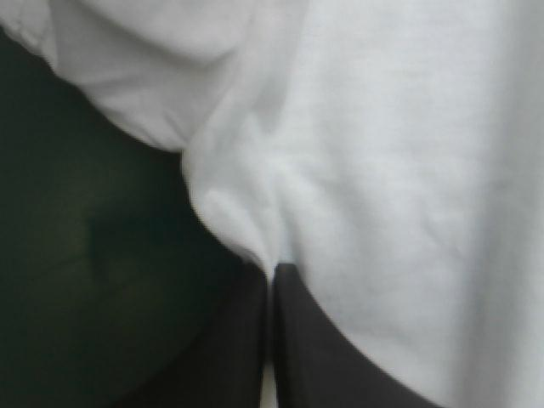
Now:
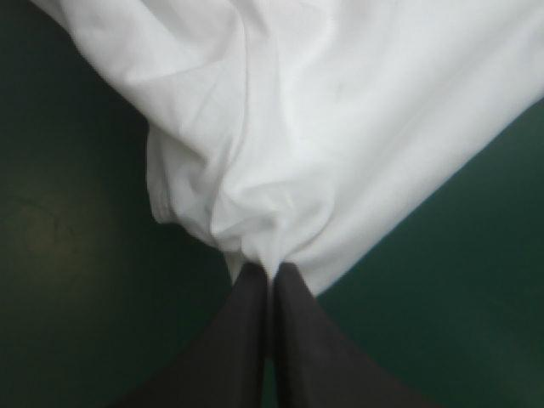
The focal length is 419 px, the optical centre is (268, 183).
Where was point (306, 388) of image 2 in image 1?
on the gripper
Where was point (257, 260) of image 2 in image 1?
moved
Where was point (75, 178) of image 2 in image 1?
out of view
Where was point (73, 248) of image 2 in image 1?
out of view
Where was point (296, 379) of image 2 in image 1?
on the gripper
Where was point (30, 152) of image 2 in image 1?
out of view
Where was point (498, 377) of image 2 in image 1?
out of view
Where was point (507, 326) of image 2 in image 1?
out of view
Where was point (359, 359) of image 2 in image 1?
on the gripper
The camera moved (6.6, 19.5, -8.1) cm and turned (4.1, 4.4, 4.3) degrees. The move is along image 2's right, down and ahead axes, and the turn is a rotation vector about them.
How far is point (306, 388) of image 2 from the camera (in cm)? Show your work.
Same point in image 1: it moves with the camera, so can't triangulate
Depth by eye ≈ 6.2 cm
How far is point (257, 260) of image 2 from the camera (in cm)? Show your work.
Same point in image 1: it moved, so can't triangulate
Depth by eye ≈ 11.9 cm
